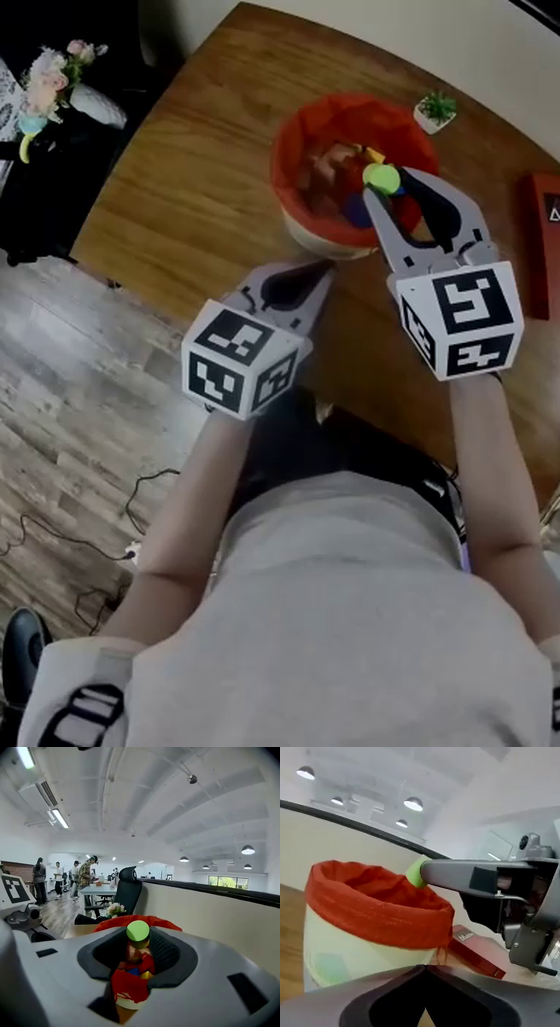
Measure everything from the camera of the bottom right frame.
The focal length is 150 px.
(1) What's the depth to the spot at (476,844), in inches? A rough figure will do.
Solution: Approx. 137 in.
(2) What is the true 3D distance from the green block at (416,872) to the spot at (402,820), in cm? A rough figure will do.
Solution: Approx. 600 cm.
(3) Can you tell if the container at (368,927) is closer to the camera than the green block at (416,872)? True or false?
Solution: True.
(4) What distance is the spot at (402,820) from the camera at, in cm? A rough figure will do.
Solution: Approx. 553 cm.
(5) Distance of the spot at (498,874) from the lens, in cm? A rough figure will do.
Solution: Approx. 12 cm.
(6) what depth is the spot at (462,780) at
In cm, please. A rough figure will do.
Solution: Approx. 349 cm.
